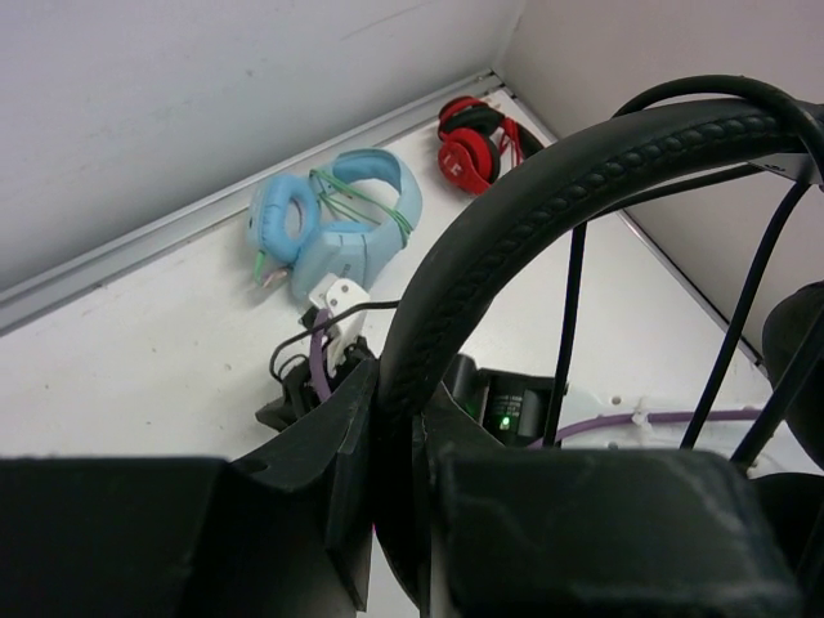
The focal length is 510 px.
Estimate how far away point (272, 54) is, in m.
0.571
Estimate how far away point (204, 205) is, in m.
0.661
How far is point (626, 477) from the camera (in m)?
0.033
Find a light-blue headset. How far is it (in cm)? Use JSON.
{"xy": [353, 250], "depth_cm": 56.1}
